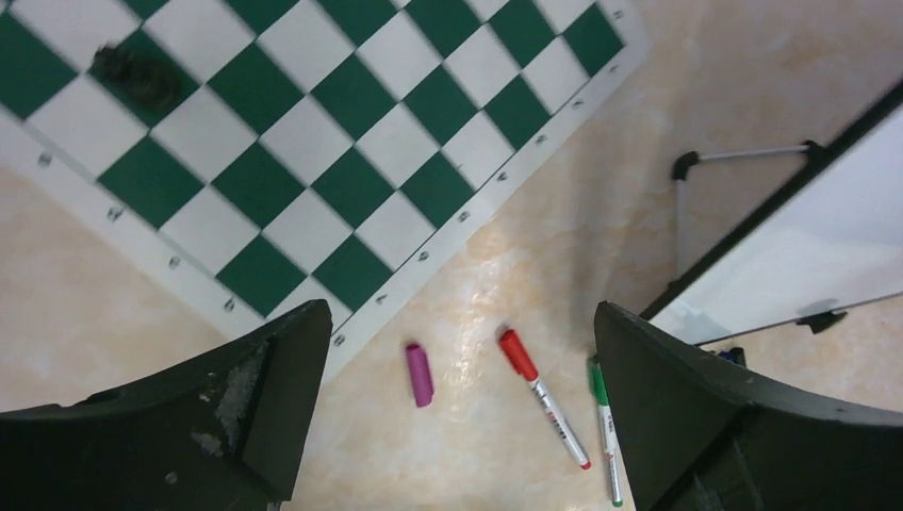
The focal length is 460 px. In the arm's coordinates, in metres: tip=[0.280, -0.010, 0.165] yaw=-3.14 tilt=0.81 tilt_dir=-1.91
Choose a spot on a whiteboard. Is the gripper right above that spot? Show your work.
Whiteboard: pixel (807, 261)
Going straight down, the gripper lands at: (380, 259)
Offset right in the picture ≈ 0.217 m
Offset up in the picture ≈ 0.006 m
Picture right, in the arm's axes = (cos(yaw), sin(yaw)) = (cos(-3.14), sin(-3.14)) = (-1.000, -0.002)
Picture up, in the arm's axes = (-sin(yaw), cos(yaw)) = (0.002, -1.000)
Move = offset right × picture right + offset up × picture up = 0.217 × (-1.000, -0.002) + 0.006 × (0.002, -1.000) = (-0.217, -0.006) m
Goal = tip + move = (0.280, -0.010) + (-0.217, -0.006) = (0.063, -0.016) m
Distance to move = √((-0.217)² + (-0.006)²) = 0.217 m
Lined up (within 0.02 m)? 0.217 ≥ 0.02, so no
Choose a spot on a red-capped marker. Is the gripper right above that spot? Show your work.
Red-capped marker: pixel (509, 343)
Going straight down, the gripper lands at: (380, 259)
Offset right in the picture ≈ 0.087 m
Offset up in the picture ≈ -0.061 m
Picture right, in the arm's axes = (cos(yaw), sin(yaw)) = (cos(-3.14), sin(-3.14)) = (-1.000, -0.002)
Picture up, in the arm's axes = (-sin(yaw), cos(yaw)) = (0.002, -1.000)
Move = offset right × picture right + offset up × picture up = 0.087 × (-1.000, -0.002) + (-0.061) × (0.002, -1.000) = (-0.087, 0.061) m
Goal = tip + move = (0.280, -0.010) + (-0.087, 0.061) = (0.193, 0.051) m
Distance to move = √((-0.087)² + 0.061²) = 0.106 m
Lined up (within 0.02 m)? 0.106 ≥ 0.02, so no
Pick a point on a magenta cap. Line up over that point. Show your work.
Magenta cap: pixel (419, 366)
Going straight down, the gripper lands at: (380, 259)
Offset right in the picture ≈ 0.023 m
Offset up in the picture ≈ -0.071 m
Picture right, in the arm's axes = (cos(yaw), sin(yaw)) = (cos(-3.14), sin(-3.14)) = (-1.000, -0.002)
Picture up, in the arm's axes = (-sin(yaw), cos(yaw)) = (0.002, -1.000)
Move = offset right × picture right + offset up × picture up = 0.023 × (-1.000, -0.002) + (-0.071) × (0.002, -1.000) = (-0.023, 0.071) m
Goal = tip + move = (0.280, -0.010) + (-0.023, 0.071) = (0.257, 0.061) m
Distance to move = √((-0.023)² + 0.071²) = 0.075 m
Lined up before the move (within 0.02 m)? 0.075 ≥ 0.02, so no
